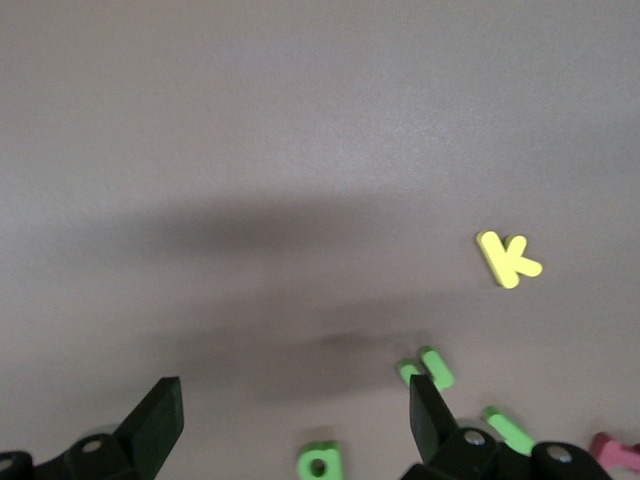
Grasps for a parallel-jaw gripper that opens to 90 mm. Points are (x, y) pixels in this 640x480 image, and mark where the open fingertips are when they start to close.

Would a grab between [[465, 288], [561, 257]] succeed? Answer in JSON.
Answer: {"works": true}

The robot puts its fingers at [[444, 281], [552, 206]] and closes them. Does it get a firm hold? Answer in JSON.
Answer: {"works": true}

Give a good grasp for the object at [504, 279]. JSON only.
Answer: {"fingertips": [[468, 272], [541, 233]]}

